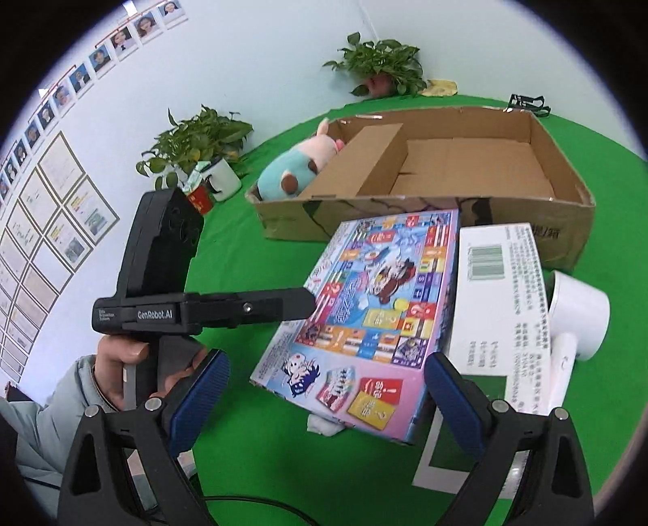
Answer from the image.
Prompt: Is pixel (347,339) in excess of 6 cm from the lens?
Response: Yes.

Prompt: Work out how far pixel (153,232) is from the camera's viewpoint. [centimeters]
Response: 14.8 cm.

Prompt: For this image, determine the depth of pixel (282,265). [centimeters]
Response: 32.9 cm.

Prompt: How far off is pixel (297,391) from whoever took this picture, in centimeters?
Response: 14.8 cm.

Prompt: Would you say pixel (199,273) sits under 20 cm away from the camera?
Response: No.

